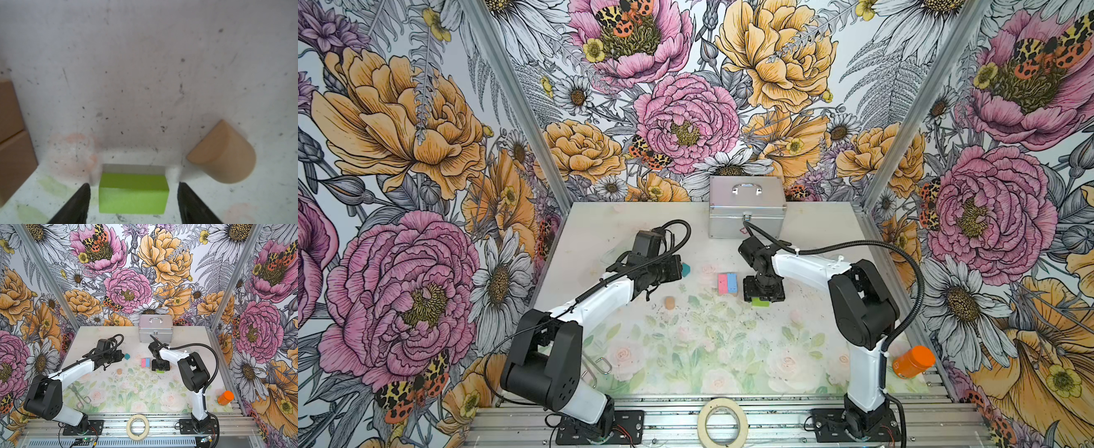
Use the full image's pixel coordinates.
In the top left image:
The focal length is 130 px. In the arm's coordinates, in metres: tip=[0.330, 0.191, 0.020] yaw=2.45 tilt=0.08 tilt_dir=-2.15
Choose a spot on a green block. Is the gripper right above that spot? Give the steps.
Green block: at (133, 198)
Where the gripper would land: (133, 190)
Gap right in the image ≈ 0.001 m
Gap up in the image ≈ 0.000 m
Image right, in the arm's axes = (cos(yaw), sin(yaw)) = (cos(2.45), sin(2.45)) = (-0.770, 0.638)
Image up, in the arm's axes = (-sin(yaw), cos(yaw)) = (-0.638, -0.770)
Move = gap right * image right + gap up * image up = 0.001 * (-0.770, 0.638) + 0.000 * (-0.638, -0.770) = (-0.001, 0.001) m
New position = tip + move = (0.330, 0.191) + (-0.001, 0.001) = (0.329, 0.192) m
Distance to move = sqrt((-0.001)^2 + 0.001^2) = 0.001 m
Lined up (within 0.02 m)? 0.001 < 0.02, so yes
